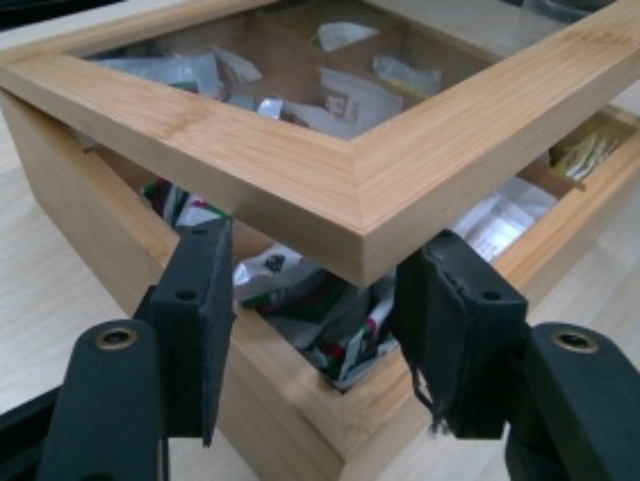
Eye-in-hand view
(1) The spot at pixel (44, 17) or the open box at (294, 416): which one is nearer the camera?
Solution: The open box at (294, 416).
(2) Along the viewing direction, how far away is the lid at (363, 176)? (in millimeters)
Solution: That's 87 mm.
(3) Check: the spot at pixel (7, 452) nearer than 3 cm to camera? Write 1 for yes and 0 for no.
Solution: 0
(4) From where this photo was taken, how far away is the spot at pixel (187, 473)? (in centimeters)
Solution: Depth: 18.1 cm.
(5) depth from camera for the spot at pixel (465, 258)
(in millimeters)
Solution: The camera is 87 mm from the spot at pixel (465, 258).
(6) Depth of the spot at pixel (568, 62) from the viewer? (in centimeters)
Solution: The spot at pixel (568, 62) sits about 14.2 cm away.
